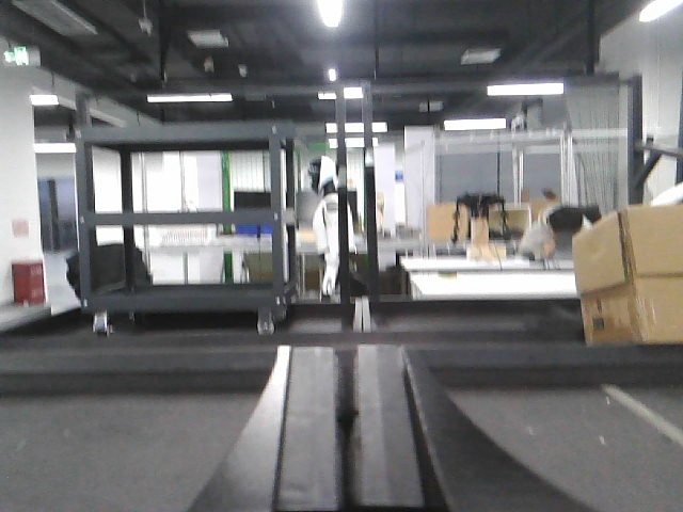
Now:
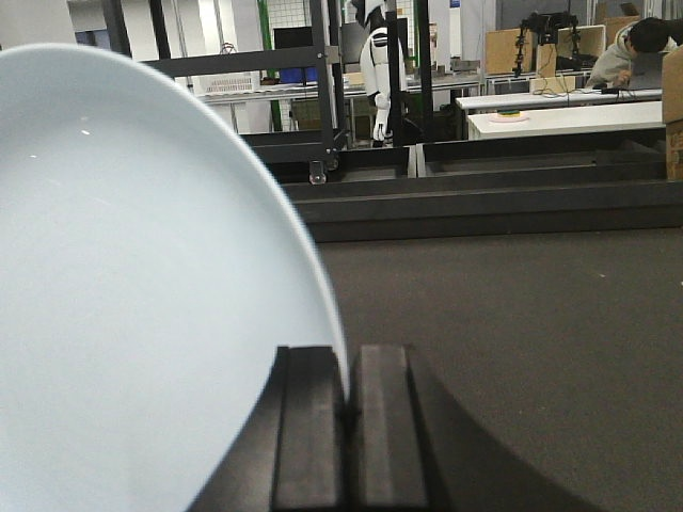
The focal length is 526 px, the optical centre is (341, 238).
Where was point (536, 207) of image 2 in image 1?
[469, 363]
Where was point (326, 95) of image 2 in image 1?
[279, 252]
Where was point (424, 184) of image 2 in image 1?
[368, 338]
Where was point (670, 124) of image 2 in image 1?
[584, 295]
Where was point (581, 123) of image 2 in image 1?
[511, 289]
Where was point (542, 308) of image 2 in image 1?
hidden
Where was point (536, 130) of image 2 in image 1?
[472, 293]
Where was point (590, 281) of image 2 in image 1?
[519, 435]
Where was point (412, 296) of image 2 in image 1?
hidden
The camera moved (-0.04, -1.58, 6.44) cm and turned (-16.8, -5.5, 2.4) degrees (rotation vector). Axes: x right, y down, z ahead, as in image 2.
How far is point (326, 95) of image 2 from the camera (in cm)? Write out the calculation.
Match in image 1: (279, 252)
Lens distortion: small
Corrected for the turn = (279, 252) rotated by (16.8, 5.5, -2.4) degrees = (326, 96)
Disparity in y = 96 - 95 = 1 px, too small to triangulate
Estimated depth ~ 164.7 cm
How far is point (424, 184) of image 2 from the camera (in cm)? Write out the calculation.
Match in image 1: (368, 338)
Lens distortion: small
Corrected for the turn = (368, 338) rotated by (16.8, 5.5, -2.4) degrees = (420, 180)
Disparity in x = 420 - 424 = -4 px, too small to triangulate
Estimated depth ~ 122.6 cm
